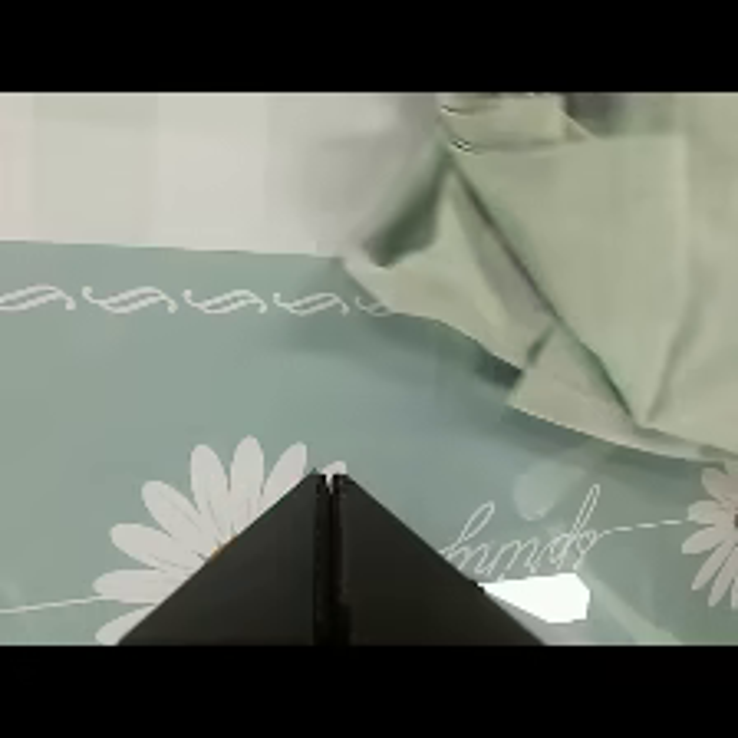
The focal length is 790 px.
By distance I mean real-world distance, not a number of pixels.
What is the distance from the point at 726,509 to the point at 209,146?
349 millimetres

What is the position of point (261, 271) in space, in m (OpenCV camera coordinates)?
(-0.031, -0.041, 0.298)

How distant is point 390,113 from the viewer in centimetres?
30.4

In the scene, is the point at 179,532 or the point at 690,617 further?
the point at 690,617

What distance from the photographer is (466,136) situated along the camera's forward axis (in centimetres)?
31.2

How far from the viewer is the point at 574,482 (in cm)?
39.2

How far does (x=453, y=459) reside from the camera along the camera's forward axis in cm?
35.7

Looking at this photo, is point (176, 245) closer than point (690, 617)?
Yes

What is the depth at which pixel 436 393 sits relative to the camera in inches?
13.56

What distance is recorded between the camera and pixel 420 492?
353 mm

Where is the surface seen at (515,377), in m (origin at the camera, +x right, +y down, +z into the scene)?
(0.078, -0.002, 0.361)

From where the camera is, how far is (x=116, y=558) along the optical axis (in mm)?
298

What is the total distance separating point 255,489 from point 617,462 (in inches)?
7.64

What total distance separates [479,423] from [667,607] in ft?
0.603

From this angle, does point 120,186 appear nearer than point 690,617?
Yes

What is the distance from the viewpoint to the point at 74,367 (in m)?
0.276

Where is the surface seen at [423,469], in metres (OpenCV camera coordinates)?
(0.035, 0.039, 0.351)

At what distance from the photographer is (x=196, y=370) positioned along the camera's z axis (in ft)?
0.969

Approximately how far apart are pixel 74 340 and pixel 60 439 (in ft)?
0.117

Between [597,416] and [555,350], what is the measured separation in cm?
4.2

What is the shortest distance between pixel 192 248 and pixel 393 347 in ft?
0.309
